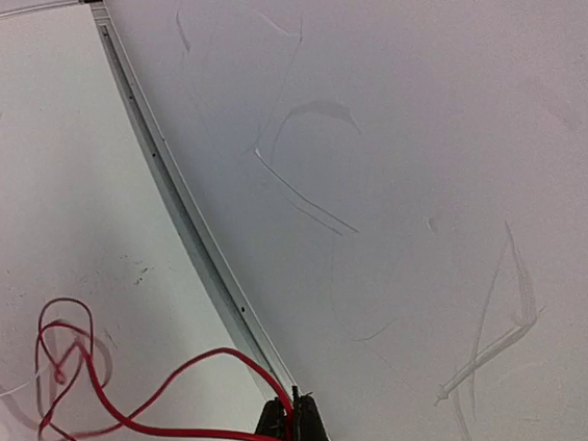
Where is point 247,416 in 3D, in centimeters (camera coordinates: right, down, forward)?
(-3.8, 15.9, 26.0)

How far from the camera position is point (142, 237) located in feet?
0.959

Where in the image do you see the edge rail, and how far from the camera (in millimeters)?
(173,206), 328 millimeters

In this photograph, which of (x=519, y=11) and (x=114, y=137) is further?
(x=114, y=137)

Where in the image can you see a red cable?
(203, 433)

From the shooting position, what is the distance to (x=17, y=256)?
23.2 centimetres

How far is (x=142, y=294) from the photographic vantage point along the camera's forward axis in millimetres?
270

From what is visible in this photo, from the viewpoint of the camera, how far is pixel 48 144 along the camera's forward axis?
11.27 inches

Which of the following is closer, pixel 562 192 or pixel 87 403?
pixel 562 192

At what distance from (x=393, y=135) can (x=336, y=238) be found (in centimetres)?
7.7

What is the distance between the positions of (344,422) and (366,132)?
23.8 cm

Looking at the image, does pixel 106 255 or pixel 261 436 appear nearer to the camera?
pixel 261 436

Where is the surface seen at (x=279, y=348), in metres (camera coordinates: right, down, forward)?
(-0.013, 0.116, 0.310)

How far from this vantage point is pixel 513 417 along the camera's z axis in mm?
152

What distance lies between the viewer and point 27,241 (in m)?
0.241

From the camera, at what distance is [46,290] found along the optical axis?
0.233m

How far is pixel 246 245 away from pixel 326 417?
0.173 meters

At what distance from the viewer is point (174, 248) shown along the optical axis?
0.302m

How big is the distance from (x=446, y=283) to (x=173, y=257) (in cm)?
22.3
